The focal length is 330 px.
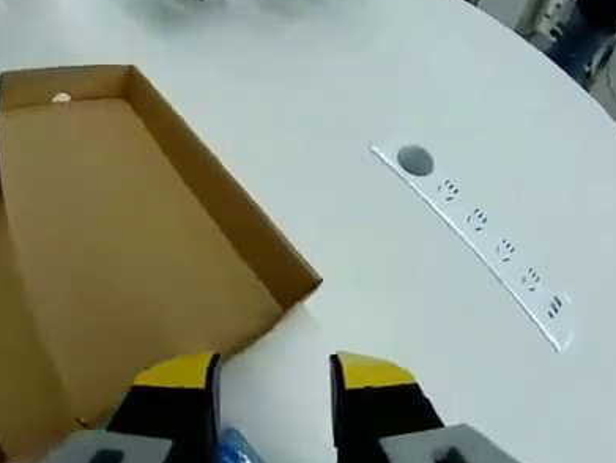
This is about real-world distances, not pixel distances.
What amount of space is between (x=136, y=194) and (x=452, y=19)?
659 mm

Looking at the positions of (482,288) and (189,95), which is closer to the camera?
(482,288)

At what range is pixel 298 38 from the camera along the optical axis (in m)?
0.413

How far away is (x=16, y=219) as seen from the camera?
0.153 metres

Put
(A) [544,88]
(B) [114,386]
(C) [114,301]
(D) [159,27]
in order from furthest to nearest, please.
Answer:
(A) [544,88], (D) [159,27], (C) [114,301], (B) [114,386]

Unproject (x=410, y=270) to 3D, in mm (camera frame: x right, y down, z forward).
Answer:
(85, 32, 265)

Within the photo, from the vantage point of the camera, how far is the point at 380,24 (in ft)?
1.520

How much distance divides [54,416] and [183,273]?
165mm

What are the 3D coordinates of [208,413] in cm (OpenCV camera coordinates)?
(-2.4, 4.7, 7.2)

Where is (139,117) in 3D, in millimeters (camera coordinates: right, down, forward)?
(-168, -114, 289)

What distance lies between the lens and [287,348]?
0.741 ft

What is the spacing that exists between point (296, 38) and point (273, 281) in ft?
1.175

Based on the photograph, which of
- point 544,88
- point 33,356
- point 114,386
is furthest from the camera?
point 544,88

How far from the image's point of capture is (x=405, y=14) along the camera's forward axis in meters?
0.498

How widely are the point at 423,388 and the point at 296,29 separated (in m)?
0.476

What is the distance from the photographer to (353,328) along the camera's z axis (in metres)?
0.238

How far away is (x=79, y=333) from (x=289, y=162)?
227 millimetres

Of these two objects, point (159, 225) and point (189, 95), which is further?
point (189, 95)

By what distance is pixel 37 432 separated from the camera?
0.515 ft

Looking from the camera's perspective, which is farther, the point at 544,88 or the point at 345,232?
the point at 544,88

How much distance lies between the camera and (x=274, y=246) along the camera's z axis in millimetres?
220

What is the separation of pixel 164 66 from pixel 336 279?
0.338 metres

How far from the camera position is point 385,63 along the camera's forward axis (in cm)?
40.1
